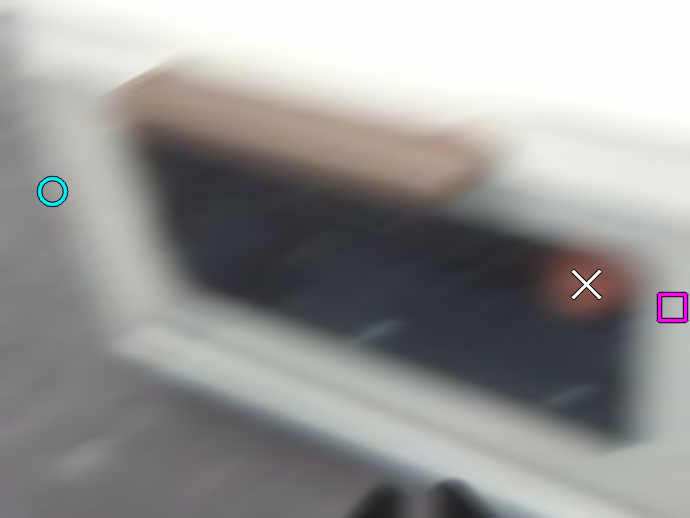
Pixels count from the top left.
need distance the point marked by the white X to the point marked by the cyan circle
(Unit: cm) About 44.8 cm.
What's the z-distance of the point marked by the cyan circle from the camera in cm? About 68.1 cm.
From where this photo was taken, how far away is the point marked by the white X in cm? About 31.9 cm.
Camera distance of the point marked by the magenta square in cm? About 30.2 cm.
